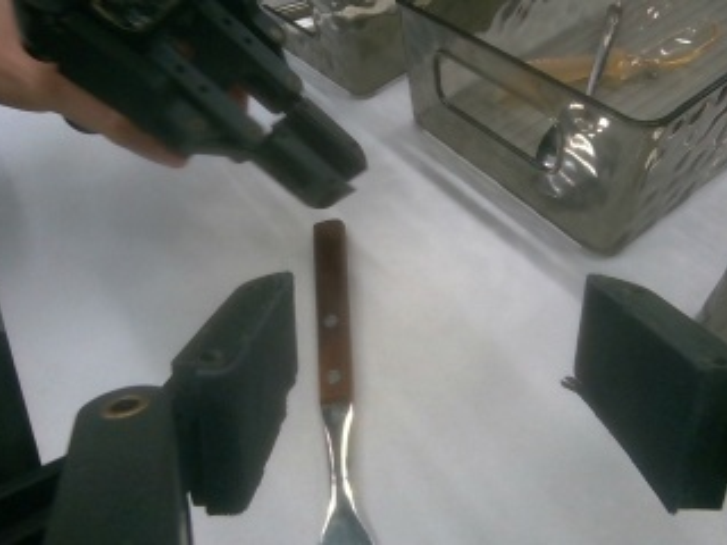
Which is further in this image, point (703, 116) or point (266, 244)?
point (266, 244)

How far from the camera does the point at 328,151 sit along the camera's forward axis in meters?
0.216

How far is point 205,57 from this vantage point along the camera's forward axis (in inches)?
8.26

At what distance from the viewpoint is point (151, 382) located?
0.747ft

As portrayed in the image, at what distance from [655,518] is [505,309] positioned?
94 millimetres

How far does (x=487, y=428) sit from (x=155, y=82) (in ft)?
0.568

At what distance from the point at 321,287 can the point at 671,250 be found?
0.533 feet

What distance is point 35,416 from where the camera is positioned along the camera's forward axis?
0.749 ft

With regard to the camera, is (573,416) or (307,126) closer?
(573,416)

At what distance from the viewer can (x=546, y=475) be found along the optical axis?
17.4 cm

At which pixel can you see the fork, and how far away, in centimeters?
(332, 316), 22.1 centimeters

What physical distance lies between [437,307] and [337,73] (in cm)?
19.0

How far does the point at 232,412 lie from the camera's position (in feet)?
0.226

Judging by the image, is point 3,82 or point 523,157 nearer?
point 3,82

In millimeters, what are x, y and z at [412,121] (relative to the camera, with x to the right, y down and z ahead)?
(31, -94, 306)

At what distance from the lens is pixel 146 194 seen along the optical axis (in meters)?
0.307

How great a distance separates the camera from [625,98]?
0.282 m

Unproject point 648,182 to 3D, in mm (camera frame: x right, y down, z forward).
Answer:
(112, -35, 188)
